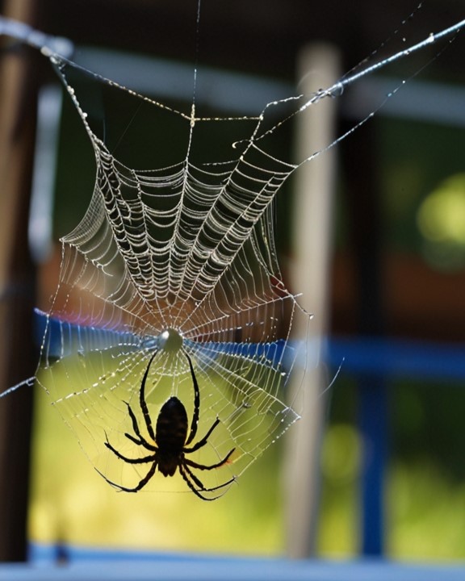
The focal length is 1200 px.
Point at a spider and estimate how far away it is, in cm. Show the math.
Pixel: (170, 440)
Edge pixels: (151, 357), (199, 497)
Apparent span = sqrt((199 - 151)**2 + (497 - 357)**2) = 148 px
Real span ~ 4.9 cm
Distance from the camera = focal length * real span / apparent span = 1200 * 4.9 / 148 = 39.7 cm
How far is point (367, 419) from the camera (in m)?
0.695
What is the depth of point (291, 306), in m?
0.620
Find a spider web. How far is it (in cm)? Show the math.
Pixel: (173, 287)
Edge pixels: (167, 106), (177, 487)
Apparent span = sqrt((177 - 167)**2 + (487 - 106)**2) = 381 px
Real span ~ 14.5 cm
Distance from the camera = focal length * real span / apparent span = 1200 * 14.5 / 381 = 45.7 cm
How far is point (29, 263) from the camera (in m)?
0.514
